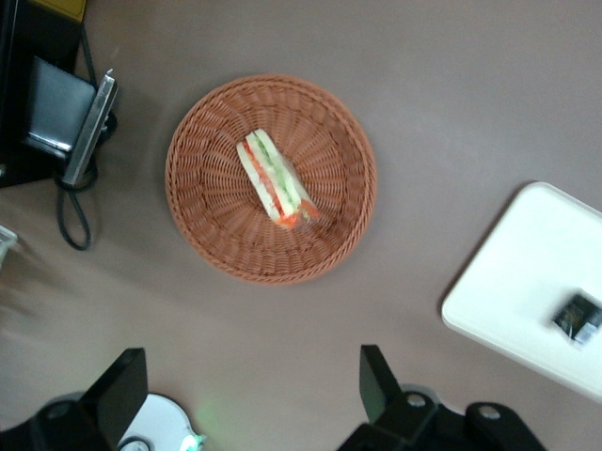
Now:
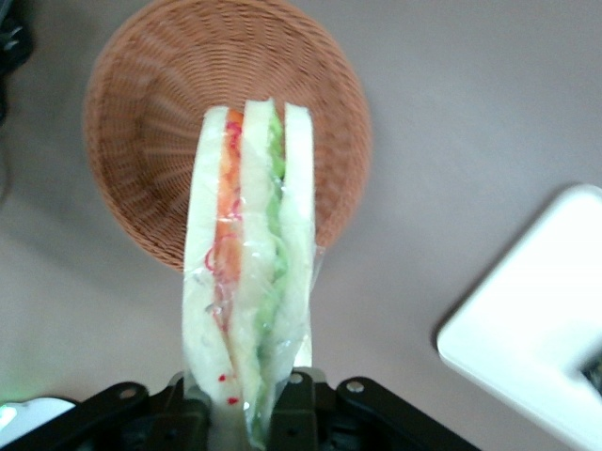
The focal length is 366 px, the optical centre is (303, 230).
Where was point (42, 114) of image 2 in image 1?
[123, 174]
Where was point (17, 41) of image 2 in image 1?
[106, 127]
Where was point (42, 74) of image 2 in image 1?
[123, 145]
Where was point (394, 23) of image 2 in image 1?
[382, 81]
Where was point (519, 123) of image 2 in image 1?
[482, 141]
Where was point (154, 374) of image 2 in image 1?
[223, 365]
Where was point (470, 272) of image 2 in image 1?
[460, 255]
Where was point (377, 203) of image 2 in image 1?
[384, 211]
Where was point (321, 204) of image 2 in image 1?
[344, 217]
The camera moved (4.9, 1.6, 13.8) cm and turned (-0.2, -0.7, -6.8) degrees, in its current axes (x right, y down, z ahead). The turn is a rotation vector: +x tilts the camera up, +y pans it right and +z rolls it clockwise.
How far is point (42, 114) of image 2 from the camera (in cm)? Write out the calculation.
Match in image 1: (123, 174)
Lens distortion: small
With the camera's turn undone = (123, 174) rotated by (0.2, 0.7, 6.8) degrees = (136, 152)
Parallax in x = 136 - 42 = 94 px
Pixels from centre = 136 - 303 = -167 px
Depth = (focal length * move right - pixels from centre * move ahead) / parallax = (366 * 4.9 - (-167) * 13.8) / 94 = (1793.4 - (-2304.6)) / 94 = 4098 / 94 = 43.6 cm
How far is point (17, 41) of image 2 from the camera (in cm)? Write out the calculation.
Match in image 1: (106, 127)
Lens distortion: small
With the camera's turn undone = (106, 127) rotated by (0.2, 0.7, 6.8) degrees = (125, 104)
Parallax in x = 125 - 17 = 108 px
Pixels from centre = 125 - 303 = -178 px
Depth = (focal length * move right - pixels from centre * move ahead) / parallax = (366 * 4.9 - (-178) * 13.8) / 108 = (1793.4 - (-2456.4)) / 108 = 4249.8 / 108 = 39.4 cm
